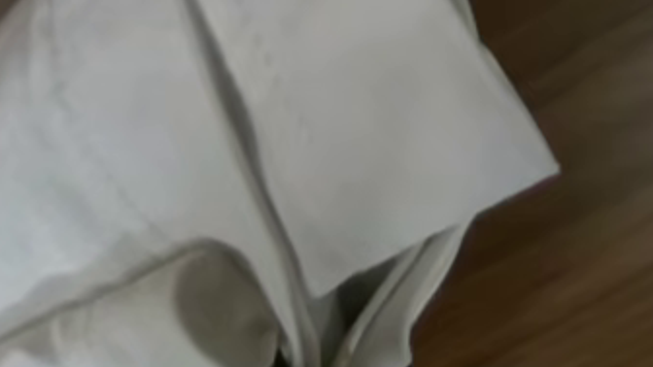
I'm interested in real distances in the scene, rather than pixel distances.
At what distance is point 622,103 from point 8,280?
0.129 meters

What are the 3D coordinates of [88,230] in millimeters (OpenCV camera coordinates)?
(-48, 9, 129)

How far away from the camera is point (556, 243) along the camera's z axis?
4.96 inches

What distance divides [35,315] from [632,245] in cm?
12.5

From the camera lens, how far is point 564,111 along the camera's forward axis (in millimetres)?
116

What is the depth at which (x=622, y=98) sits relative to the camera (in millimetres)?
115

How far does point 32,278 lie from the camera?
13.4cm

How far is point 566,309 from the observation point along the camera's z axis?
0.131 meters

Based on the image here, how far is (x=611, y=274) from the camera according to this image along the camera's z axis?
0.418 ft

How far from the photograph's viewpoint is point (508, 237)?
12.7 cm

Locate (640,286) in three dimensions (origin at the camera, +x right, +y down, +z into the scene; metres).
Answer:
(0.064, 0.021, 0.128)

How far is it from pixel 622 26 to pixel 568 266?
0.049 metres

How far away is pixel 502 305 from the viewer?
13.2 centimetres

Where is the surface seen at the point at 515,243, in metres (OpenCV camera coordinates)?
(0.038, 0.012, 0.127)

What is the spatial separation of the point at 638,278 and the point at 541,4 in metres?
0.060

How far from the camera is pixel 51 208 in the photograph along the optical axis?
0.128 meters
